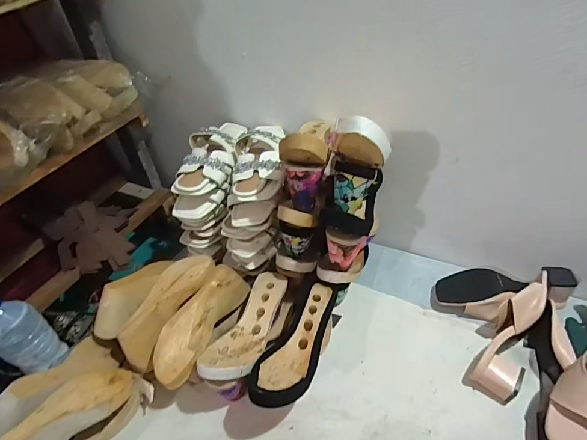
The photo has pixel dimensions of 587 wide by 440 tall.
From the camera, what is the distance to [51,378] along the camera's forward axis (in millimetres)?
541

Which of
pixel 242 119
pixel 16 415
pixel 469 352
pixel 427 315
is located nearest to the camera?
pixel 16 415

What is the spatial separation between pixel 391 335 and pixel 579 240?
37.0cm

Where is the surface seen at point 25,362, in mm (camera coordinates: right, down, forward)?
(-489, 260, 653)

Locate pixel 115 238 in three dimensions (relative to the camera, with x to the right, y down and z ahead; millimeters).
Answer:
(-428, 44, 861)

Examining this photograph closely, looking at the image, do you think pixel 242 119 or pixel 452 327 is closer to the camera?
pixel 452 327

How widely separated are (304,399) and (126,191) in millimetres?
774

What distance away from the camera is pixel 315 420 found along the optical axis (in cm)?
57.3

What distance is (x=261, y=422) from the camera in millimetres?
568

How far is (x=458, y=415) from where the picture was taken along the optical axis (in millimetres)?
557

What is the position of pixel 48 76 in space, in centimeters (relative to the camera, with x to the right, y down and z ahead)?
(-47.9, -28.2, 70.0)

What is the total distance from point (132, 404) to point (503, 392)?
59.3cm

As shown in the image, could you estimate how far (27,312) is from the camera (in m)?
0.639

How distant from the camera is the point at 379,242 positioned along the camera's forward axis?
0.833 m

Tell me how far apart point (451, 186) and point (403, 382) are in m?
0.367

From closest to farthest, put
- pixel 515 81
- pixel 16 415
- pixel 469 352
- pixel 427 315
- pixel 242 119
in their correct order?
1. pixel 16 415
2. pixel 515 81
3. pixel 469 352
4. pixel 427 315
5. pixel 242 119

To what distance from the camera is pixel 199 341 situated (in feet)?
1.881

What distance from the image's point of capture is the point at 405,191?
2.420 ft

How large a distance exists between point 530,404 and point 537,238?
288mm

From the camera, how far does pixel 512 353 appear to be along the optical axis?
2.014 feet

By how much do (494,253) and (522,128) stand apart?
10.50 inches

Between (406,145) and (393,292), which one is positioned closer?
(406,145)

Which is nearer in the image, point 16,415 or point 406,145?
point 16,415
